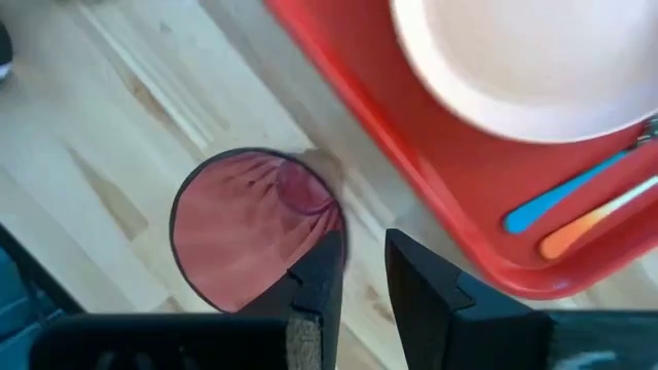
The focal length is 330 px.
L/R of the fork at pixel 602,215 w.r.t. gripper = Right
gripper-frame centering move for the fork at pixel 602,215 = 23 centimeters to the right; 7 centimeters down
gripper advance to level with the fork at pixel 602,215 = 17 centimeters
